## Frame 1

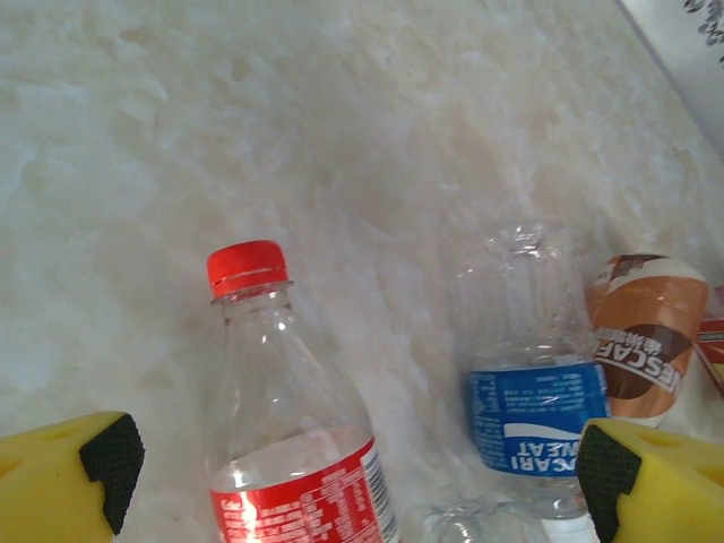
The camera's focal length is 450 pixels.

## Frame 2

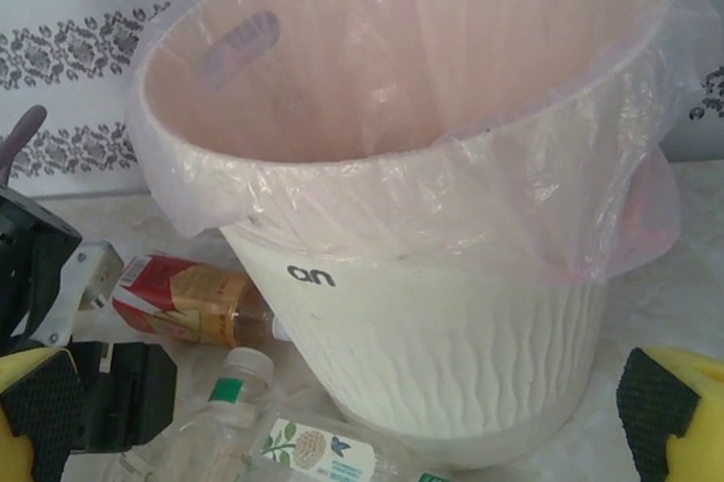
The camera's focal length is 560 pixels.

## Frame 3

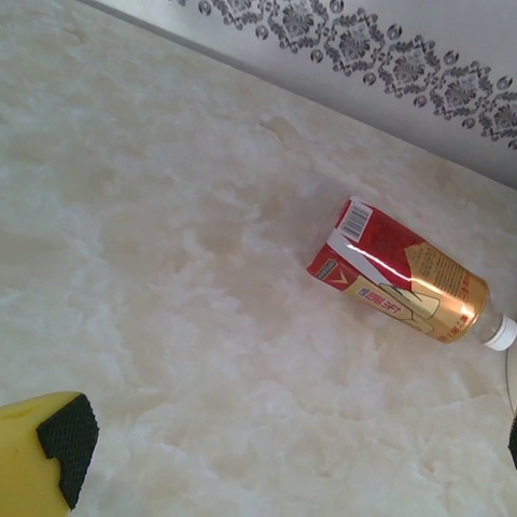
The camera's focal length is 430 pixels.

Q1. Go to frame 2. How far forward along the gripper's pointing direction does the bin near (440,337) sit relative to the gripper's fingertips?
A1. About 13.0 centimetres.

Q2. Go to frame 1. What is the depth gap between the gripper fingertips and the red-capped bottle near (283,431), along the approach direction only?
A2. About 4.6 centimetres along the axis.

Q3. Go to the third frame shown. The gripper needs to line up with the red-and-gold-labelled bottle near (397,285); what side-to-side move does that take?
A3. 7.3 centimetres right to line up with the red-and-gold-labelled bottle near (397,285).

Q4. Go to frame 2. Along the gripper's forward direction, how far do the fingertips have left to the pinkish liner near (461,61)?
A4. Approx. 32.6 centimetres.

